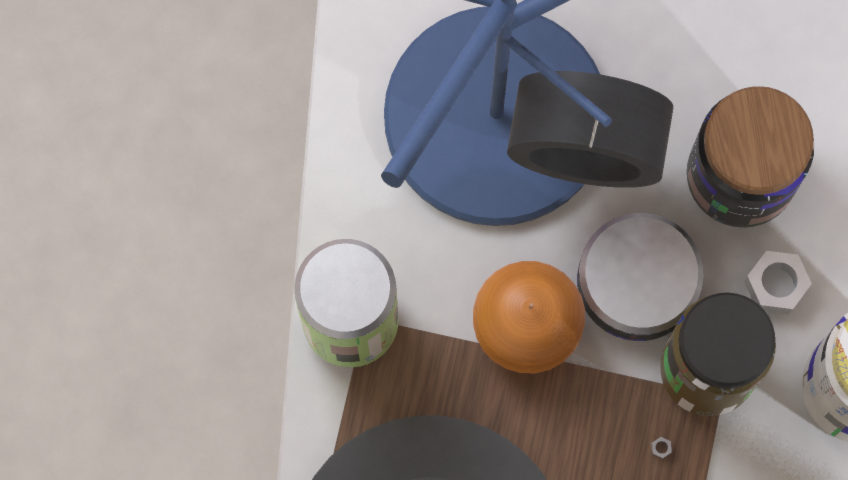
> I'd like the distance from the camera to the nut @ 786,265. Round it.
1.8 m
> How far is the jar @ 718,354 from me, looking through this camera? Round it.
1.6 m
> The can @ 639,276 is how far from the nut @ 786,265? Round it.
0.1 m
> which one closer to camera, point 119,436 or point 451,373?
Point 451,373
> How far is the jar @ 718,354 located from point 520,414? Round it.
0.2 m
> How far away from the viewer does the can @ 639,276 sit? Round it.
1.7 m
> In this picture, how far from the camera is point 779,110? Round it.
1.7 m
